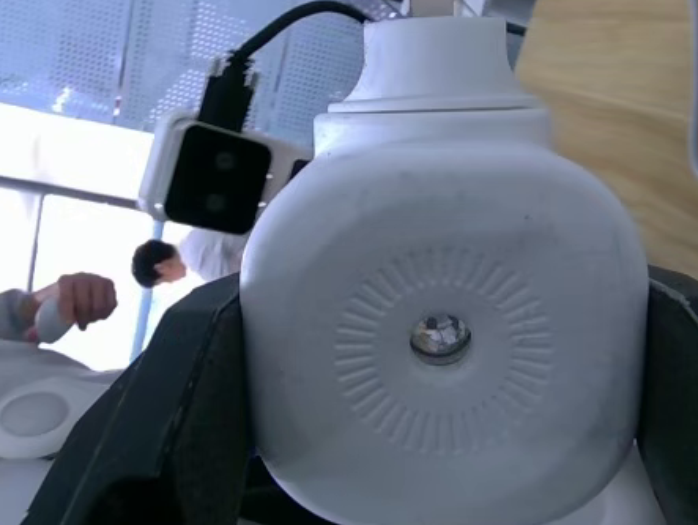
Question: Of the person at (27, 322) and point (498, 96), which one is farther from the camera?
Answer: Farther: the person at (27, 322)

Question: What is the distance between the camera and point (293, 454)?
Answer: I'd estimate 91mm.

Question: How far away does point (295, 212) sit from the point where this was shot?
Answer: The depth is 81mm.

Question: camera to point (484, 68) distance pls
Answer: Point (484, 68) sits about 84mm away.

